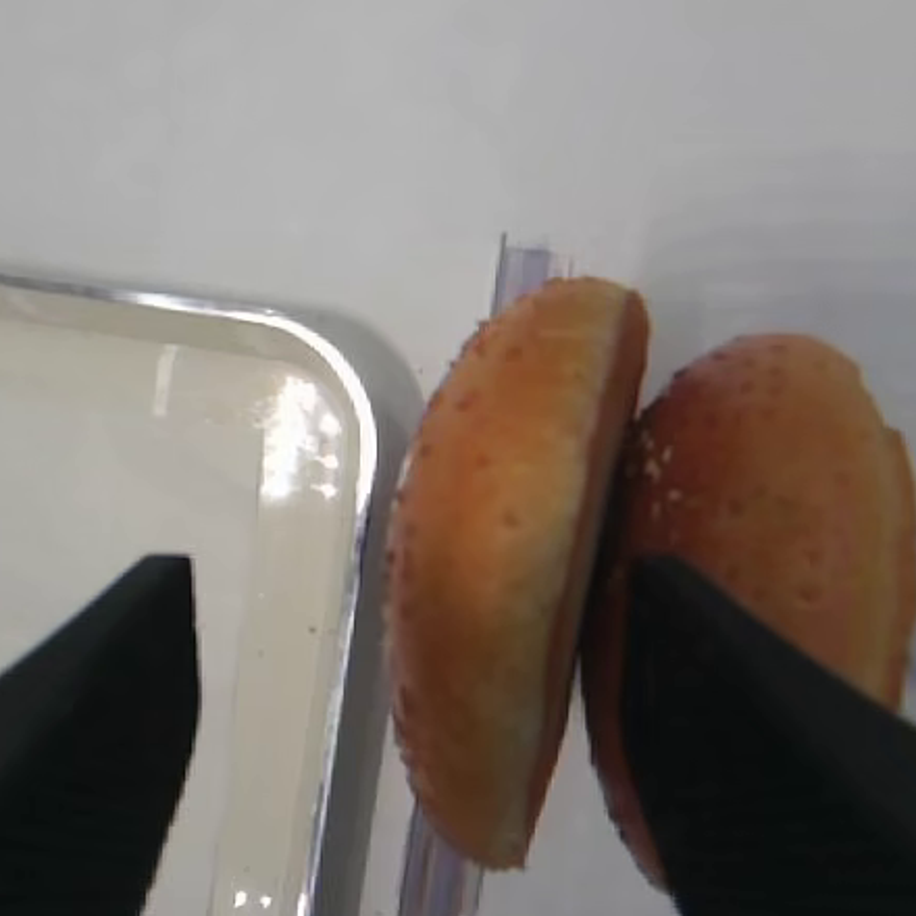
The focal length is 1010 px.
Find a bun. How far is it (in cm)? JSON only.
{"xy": [511, 465], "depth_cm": 12.8}
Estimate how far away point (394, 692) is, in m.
0.142
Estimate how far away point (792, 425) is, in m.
0.145
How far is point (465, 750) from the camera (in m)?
0.130
